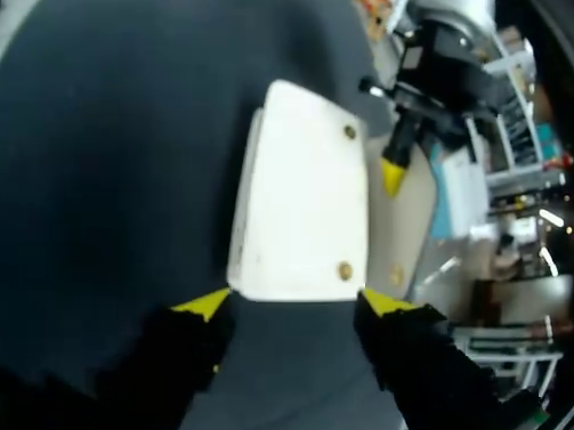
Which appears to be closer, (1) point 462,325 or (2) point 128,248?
(2) point 128,248

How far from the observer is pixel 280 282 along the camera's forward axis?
18.3 centimetres

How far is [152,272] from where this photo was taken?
182 millimetres

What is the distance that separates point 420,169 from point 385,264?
0.339 ft

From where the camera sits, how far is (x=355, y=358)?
1.056ft

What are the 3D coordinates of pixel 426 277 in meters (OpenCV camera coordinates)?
(1.473, 0.690, 2.231)

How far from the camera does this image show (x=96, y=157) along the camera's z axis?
15.8 centimetres

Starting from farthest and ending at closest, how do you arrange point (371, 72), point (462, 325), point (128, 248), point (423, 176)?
1. point (462, 325)
2. point (371, 72)
3. point (423, 176)
4. point (128, 248)

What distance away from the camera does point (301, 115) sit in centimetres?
21.7

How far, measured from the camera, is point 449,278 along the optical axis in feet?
8.933

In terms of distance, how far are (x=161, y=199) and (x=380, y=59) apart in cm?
297.4

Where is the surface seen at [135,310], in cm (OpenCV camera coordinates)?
(-13.0, 8.3, 16.7)

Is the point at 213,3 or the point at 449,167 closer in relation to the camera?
the point at 213,3

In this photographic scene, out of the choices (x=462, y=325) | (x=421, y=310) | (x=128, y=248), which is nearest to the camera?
(x=421, y=310)

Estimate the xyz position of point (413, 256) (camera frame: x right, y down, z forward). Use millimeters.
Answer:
(115, 39, 198)

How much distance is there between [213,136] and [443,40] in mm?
247

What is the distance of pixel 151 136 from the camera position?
0.625 ft

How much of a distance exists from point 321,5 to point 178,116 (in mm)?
458

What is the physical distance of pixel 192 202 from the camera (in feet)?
0.693

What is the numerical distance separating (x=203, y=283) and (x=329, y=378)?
22.9 centimetres

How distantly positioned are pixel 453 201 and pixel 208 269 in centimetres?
165.3

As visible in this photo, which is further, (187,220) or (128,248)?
(187,220)

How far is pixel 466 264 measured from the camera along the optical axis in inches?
117.05
